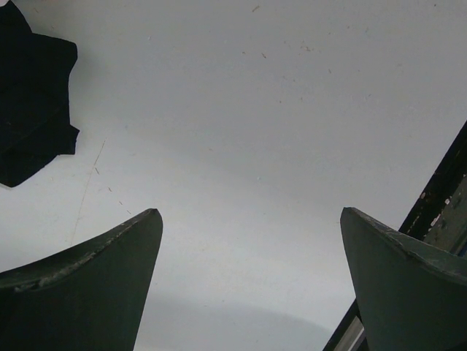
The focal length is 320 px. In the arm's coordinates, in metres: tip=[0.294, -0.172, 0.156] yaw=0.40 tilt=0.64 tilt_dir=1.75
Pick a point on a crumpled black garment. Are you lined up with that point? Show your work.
Crumpled black garment: pixel (0, 96)
Going straight down, the gripper lands at: (226, 157)
Offset right in the image ~ -0.163 m
Offset up in the image ~ 0.056 m
Image right, in the arm's axes = (cos(yaw), sin(yaw)) = (cos(0.40), sin(0.40)) = (0.921, 0.389)
Image up, in the arm's axes = (-sin(yaw), cos(yaw)) = (-0.389, 0.921)
Move = offset right * image right + offset up * image up = -0.163 * (0.921, 0.389) + 0.056 * (-0.389, 0.921) = (-0.172, -0.012) m
New position = tip + move = (0.294, -0.172) + (-0.172, -0.012) = (0.122, -0.184) m
Distance to move = sqrt((-0.172)**2 + (-0.012)**2) = 0.172 m
Lined up (within 0.02 m)? 0.172 >= 0.02, so no
